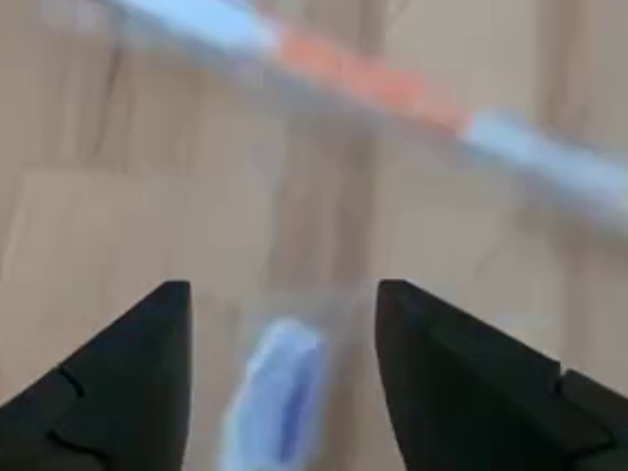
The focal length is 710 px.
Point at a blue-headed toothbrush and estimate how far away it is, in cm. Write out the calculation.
Pixel: (267, 424)
Edges: (220, 441), (307, 463)
Size in the image = √((307 − 220)² + (463 − 441)²) = 90 px
Physical size ≈ 2.0 cm
Depth = focal length × physical size ÷ size in the image = 710 × 2.0 ÷ 90 = 15.8 cm
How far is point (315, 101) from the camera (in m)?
0.182
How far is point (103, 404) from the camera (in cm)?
6.6
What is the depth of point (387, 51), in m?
0.182
